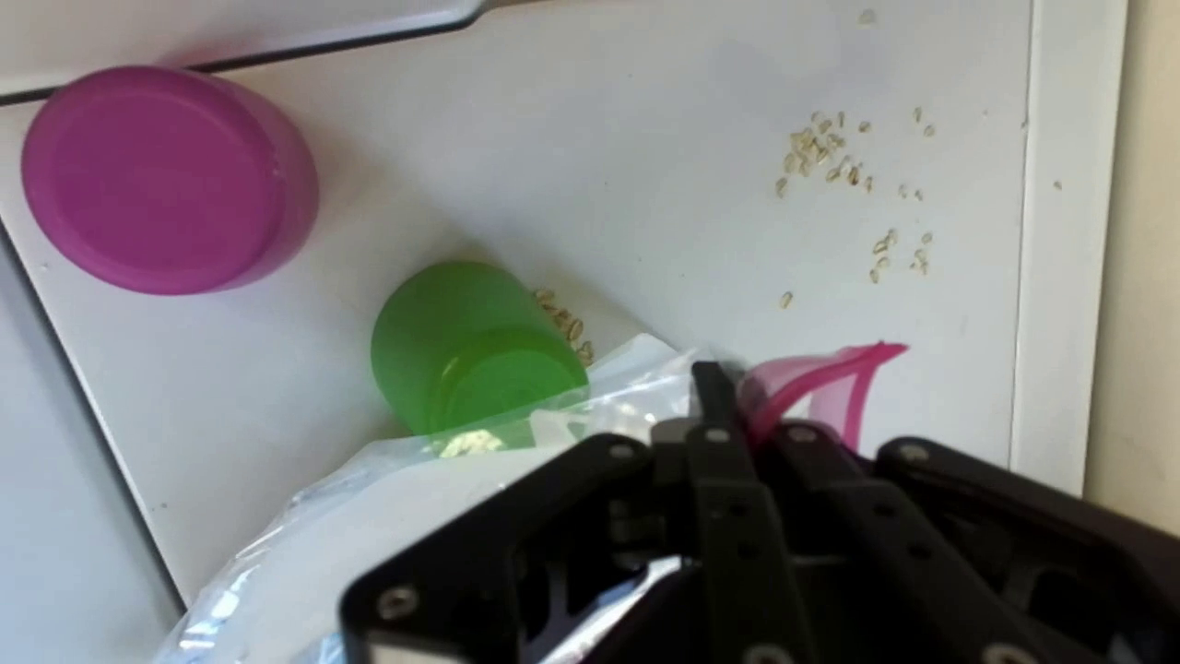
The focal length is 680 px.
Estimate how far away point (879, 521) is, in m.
0.094
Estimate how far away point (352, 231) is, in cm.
26.8
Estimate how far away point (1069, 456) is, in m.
0.510
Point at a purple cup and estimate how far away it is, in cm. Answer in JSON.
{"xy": [166, 180], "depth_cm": 17.0}
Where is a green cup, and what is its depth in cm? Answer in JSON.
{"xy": [451, 337], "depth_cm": 21.2}
